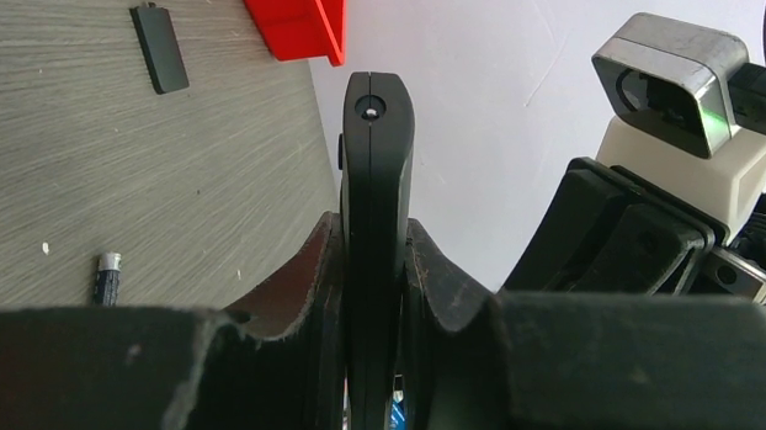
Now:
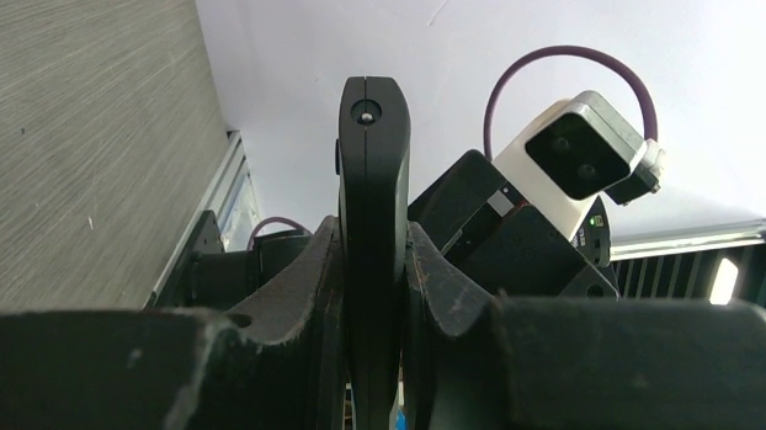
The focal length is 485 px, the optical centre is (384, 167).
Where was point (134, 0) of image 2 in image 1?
[273, 98]
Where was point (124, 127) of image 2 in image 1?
[264, 198]
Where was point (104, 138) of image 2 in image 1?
[250, 205]
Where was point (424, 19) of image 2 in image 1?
[520, 101]
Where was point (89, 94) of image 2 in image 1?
[241, 168]
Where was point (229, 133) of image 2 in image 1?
hidden
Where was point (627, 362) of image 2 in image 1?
on the gripper
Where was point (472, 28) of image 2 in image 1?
[568, 106]
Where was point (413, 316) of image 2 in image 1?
on the gripper
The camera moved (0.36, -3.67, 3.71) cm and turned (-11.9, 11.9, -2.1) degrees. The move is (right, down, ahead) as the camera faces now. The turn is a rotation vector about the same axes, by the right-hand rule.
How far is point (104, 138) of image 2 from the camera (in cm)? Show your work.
In image 1: (250, 205)
Lens distortion: small
Corrected for the turn = (250, 205) rotated by (11.9, -11.9, 2.1) degrees = (132, 95)
Parallax in y = 95 - 138 = -43 px
Pixels from centre = 95 - 167 = -72 px
Depth = (focal length × move down - pixels from centre × move ahead) / parallax = (485 × (-3.67) - (-72) × 3.71) / (-43) = (-1779.95 - (-267.12)) / (-43) = -1512.83 / (-43) = 35.2 cm
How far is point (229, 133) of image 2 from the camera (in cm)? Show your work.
In image 1: hidden, so can't triangulate
Depth by eye ≈ 73.3 cm
